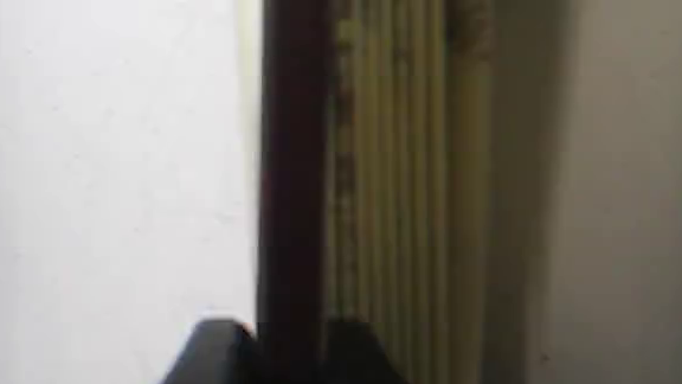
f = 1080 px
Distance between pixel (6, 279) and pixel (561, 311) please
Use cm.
21.1 centimeters
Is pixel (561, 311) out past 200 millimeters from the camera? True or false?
false
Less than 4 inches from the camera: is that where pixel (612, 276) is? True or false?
false
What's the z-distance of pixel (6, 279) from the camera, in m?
0.309 meters
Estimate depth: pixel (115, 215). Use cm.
25.1 centimeters
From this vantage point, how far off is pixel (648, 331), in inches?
5.1 inches
